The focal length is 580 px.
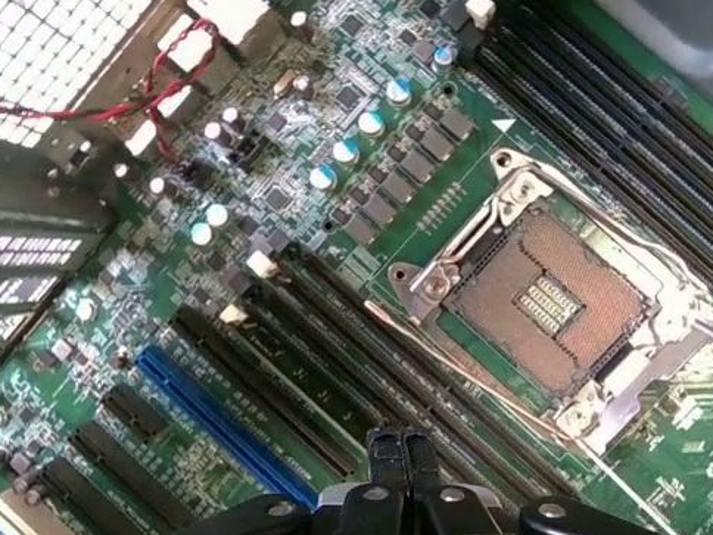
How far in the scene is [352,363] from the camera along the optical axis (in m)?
0.216

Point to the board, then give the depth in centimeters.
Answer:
[329, 149], 21.9 centimeters

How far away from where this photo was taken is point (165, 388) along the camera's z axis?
215mm

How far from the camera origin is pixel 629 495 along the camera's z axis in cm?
20.8

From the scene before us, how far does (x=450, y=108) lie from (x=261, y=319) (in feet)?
0.342

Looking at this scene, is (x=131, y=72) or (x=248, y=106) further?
(x=248, y=106)

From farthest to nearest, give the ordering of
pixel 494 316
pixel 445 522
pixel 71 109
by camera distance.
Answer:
pixel 494 316 → pixel 71 109 → pixel 445 522

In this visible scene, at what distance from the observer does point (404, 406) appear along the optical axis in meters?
0.215

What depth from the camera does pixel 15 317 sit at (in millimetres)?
217

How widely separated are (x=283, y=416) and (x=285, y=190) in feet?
0.276

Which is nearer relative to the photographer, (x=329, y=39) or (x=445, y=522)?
(x=445, y=522)

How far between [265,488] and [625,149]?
7.21 inches

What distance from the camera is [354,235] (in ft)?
0.692

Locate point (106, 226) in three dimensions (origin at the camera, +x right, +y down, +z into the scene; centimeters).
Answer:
(-9.6, -1.6, 22.3)

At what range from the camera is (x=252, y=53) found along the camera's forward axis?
20.7 cm

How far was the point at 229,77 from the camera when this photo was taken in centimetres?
21.8

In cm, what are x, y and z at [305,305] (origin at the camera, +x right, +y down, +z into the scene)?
(-1.9, 1.4, 21.4)

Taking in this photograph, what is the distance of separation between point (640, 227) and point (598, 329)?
0.129 ft
